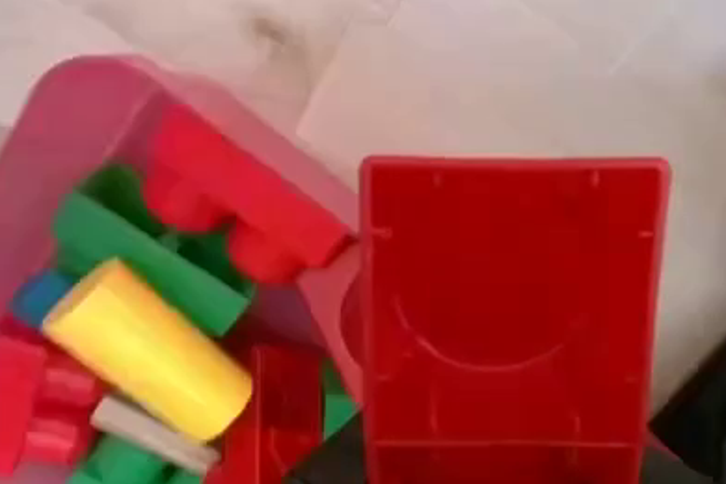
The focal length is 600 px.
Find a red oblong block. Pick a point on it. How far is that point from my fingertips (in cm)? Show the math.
Where the fingertips would meet: at (487, 425), depth ≈ 10.9 cm
Red oblong block: at (514, 339), depth ≈ 6.8 cm
Ahead = object depth − fingertip depth = 6.8 − 10.9 = -4.1 cm
Right of the fingertips ≈ -0.1 cm
Down from the fingertips ≈ -1.7 cm
Total distance = √(ahead² + right² + down²) = √((-4.1)² + (-0.1)² + (-1.7)²) = 4.4 cm
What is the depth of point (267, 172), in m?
0.180
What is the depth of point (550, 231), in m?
0.063
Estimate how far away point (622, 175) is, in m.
0.061
